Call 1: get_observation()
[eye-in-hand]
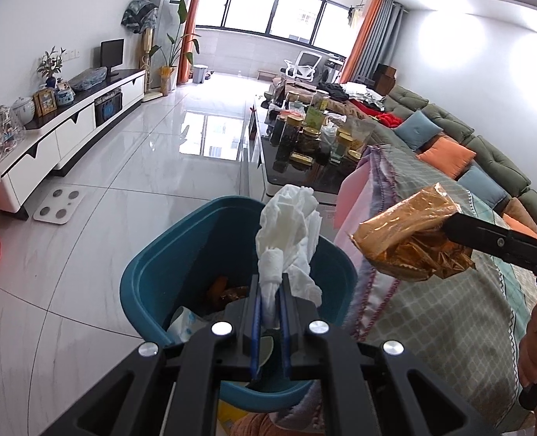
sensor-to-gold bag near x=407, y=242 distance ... 13 centimetres
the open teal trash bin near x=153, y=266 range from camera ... 21 centimetres
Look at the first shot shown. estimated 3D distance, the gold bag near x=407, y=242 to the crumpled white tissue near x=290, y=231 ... 7 centimetres
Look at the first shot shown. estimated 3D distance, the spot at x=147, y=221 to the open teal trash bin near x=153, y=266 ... 99 centimetres
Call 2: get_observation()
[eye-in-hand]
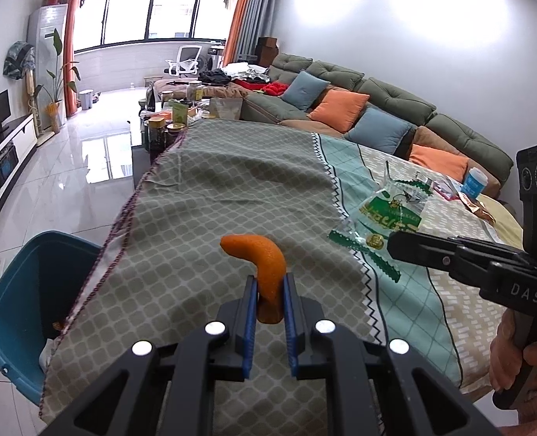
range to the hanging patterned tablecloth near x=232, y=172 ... 27 centimetres
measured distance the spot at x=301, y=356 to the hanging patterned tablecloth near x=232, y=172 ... 23 centimetres
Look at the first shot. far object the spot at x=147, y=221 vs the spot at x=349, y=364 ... the spot at x=147, y=221
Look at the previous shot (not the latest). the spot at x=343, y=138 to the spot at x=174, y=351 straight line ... 105 centimetres
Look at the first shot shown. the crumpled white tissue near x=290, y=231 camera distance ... 13 centimetres
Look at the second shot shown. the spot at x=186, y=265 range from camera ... 16 centimetres
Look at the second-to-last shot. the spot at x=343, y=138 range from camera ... 98 centimetres
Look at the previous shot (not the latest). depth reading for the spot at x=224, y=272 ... 34 centimetres
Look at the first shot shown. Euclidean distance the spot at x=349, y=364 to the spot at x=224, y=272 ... 30 centimetres
